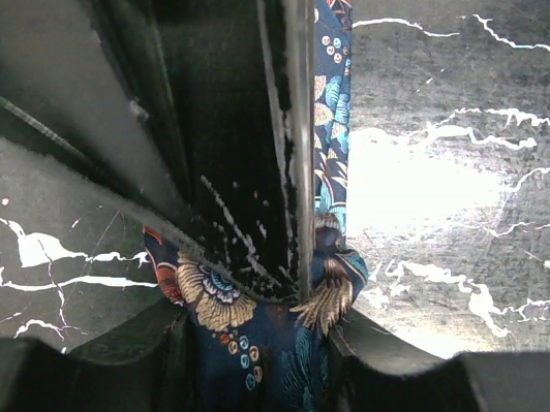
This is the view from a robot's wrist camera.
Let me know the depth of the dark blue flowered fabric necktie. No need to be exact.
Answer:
10 cm
